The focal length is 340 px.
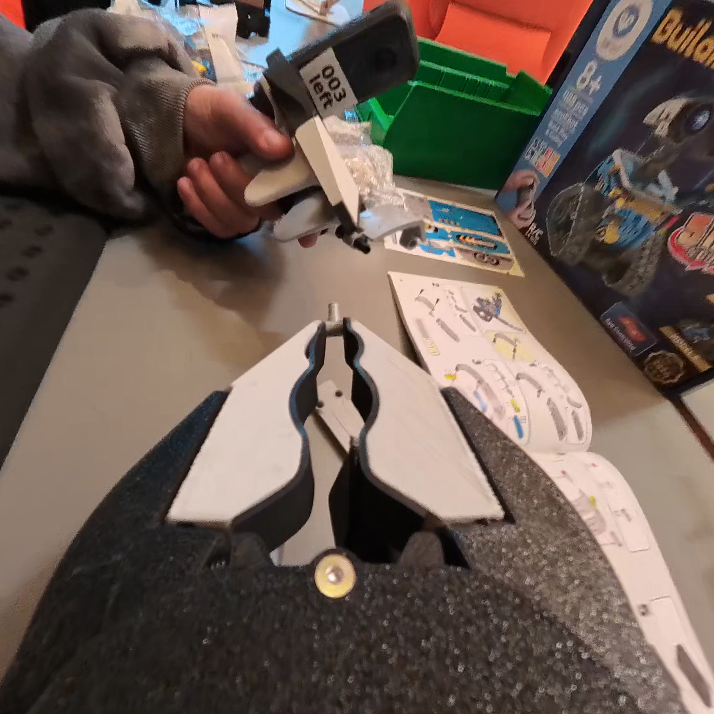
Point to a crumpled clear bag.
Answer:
(366,162)

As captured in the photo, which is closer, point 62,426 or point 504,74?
point 62,426

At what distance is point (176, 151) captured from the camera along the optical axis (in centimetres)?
23.0

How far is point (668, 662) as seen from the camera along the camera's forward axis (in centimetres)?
19.4

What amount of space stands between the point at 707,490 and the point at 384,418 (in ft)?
1.137

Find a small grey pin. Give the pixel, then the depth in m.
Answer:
(333, 311), 0.156 m

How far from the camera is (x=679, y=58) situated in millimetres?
292

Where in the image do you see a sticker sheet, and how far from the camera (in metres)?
(461,237), 0.410 metres

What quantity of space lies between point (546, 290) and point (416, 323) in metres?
0.198

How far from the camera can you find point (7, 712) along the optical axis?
0.040 metres

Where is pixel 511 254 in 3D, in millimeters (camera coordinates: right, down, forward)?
(184, -123, 421)

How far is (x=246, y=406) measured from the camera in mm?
87

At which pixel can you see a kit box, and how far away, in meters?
[659,171], 0.315 meters

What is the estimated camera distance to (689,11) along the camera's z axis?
28.3cm

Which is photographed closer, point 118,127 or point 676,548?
point 118,127

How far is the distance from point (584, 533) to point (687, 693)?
0.765 feet

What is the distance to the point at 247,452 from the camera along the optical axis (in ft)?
0.245

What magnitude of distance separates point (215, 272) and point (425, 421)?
24.0 cm

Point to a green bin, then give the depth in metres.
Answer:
(452, 127), 0.417 metres

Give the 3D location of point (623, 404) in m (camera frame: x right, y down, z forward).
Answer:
(0.236, 0.042, 0.317)

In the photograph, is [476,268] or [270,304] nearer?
[270,304]

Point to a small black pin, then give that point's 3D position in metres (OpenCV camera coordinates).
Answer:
[360, 245], at (0.001, -0.055, 0.168)

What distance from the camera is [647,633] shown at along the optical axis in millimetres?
198
